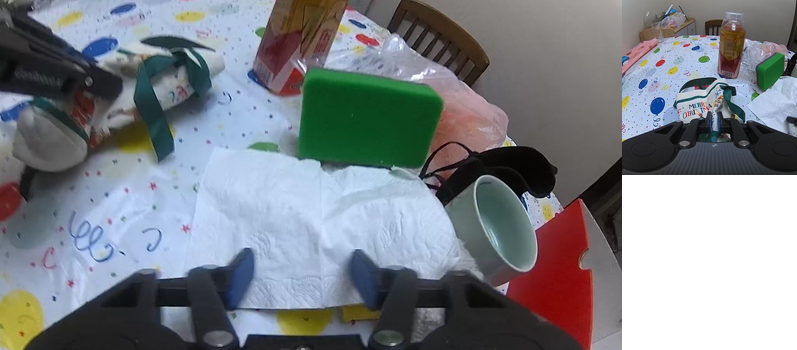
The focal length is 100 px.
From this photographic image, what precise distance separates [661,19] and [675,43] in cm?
52.0

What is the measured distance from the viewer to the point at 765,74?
8.23 inches

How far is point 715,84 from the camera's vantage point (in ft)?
0.637

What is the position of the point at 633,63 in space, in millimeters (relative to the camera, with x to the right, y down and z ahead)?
(-390, -124, 398)

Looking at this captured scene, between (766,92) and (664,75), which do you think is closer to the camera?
(766,92)

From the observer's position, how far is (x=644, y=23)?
0.555 meters

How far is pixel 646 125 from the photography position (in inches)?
7.60

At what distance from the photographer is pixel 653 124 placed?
196 mm

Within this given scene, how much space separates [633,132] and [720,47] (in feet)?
1.029

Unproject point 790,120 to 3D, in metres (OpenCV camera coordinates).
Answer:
(0.178, 0.072, 0.160)

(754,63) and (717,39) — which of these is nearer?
(754,63)

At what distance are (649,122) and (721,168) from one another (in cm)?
22.2

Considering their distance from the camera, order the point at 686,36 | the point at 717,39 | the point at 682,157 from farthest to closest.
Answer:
the point at 686,36
the point at 717,39
the point at 682,157

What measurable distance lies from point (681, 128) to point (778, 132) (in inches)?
3.32

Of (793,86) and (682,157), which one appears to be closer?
(682,157)

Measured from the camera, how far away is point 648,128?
188mm

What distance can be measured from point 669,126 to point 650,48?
1.891ft

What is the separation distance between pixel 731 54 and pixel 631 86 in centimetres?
34.9

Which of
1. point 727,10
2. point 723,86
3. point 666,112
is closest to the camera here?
point 723,86

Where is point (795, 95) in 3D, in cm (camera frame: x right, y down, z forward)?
(20.8, 2.0, 17.7)

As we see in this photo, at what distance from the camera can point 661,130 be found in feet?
0.244

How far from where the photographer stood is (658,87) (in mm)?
276

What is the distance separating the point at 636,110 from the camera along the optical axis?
220mm
